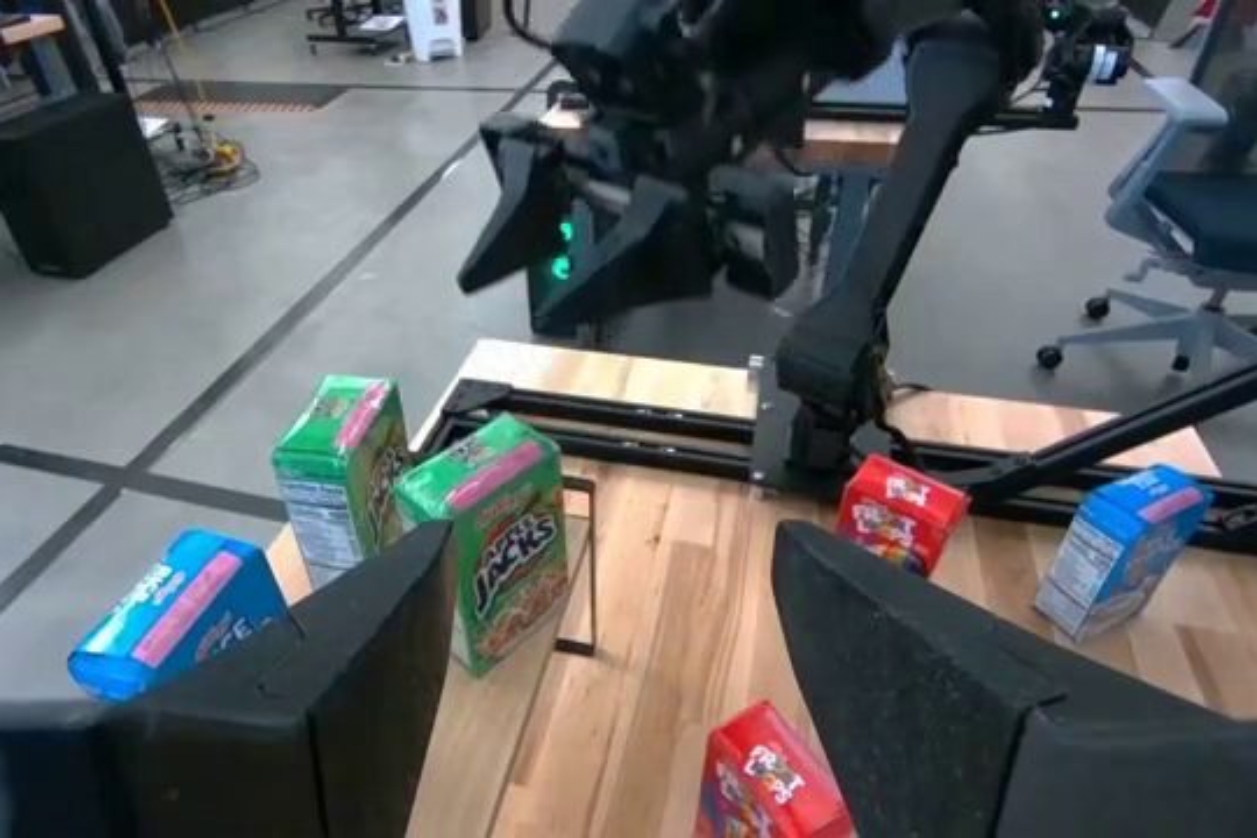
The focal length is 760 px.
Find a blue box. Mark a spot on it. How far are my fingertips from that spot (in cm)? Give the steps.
Where the fingertips would meet: at (626, 557), depth ≈ 11.0 cm
Blue box: at (1144, 510), depth ≈ 50.6 cm
Forward = object depth - fingertip depth = 50.6 - 11.0 = 39.6 cm
Right of the fingertips ≈ 38.9 cm
Down from the fingertips ≈ 3.9 cm
Total distance = √(forward² + right² + down²) = √(39.6² + 38.9² + 3.9²) = 55.6 cm
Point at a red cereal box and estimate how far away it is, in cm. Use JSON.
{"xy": [902, 513], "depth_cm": 52.9}
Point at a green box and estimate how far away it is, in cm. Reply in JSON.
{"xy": [487, 487], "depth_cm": 34.4}
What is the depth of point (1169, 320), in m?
2.06
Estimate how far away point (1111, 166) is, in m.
3.37
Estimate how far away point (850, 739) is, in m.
0.08
